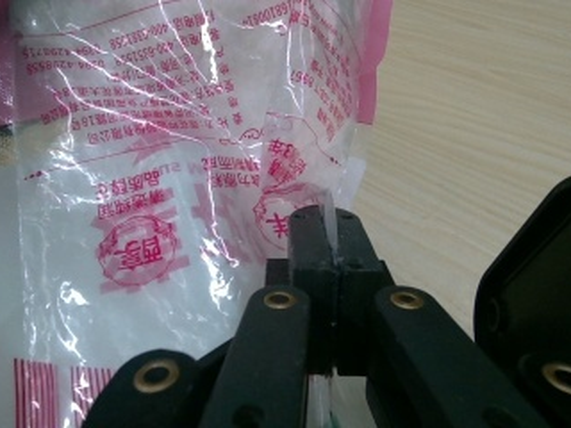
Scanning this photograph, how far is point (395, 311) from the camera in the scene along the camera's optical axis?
0.069 metres

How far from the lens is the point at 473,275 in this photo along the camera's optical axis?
231 millimetres

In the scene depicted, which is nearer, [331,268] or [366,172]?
[331,268]

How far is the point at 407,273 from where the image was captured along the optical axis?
0.789 feet

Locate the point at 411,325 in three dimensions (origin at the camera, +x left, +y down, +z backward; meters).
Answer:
(-0.021, 0.019, -0.065)

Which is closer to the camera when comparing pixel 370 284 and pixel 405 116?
pixel 370 284

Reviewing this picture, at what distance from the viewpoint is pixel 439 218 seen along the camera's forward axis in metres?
0.259

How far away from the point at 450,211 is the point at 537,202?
0.055m

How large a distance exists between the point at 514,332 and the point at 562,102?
0.872 feet

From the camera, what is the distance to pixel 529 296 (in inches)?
4.08

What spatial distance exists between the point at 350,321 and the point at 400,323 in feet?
0.054

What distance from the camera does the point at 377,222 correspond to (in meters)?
0.267

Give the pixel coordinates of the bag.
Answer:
(157, 179)

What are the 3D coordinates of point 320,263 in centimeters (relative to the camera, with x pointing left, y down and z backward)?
(-0.8, 1.1, -8.4)

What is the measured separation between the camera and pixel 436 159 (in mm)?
288

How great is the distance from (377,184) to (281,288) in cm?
22.2

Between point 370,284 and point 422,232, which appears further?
point 422,232

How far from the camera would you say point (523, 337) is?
0.326 ft
